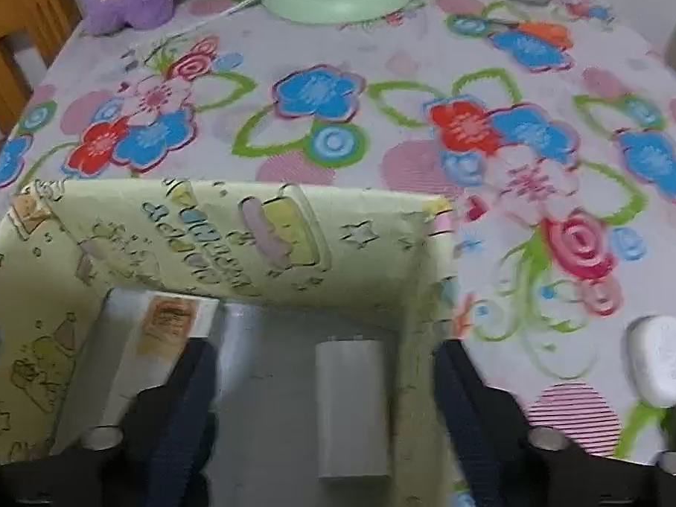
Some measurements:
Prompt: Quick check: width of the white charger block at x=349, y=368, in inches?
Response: I'd say 1.1 inches.

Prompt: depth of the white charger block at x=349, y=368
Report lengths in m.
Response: The depth is 0.176 meters.

